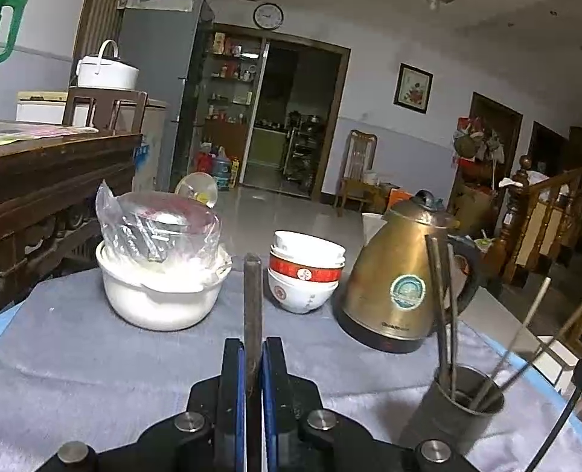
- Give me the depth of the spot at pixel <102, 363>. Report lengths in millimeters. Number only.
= 354
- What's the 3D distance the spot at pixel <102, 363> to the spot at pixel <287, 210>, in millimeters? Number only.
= 3656
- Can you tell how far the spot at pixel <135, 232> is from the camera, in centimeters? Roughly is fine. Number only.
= 40
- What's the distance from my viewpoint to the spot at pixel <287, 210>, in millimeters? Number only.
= 3983
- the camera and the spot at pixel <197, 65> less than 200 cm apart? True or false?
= false
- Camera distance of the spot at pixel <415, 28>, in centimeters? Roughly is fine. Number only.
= 418
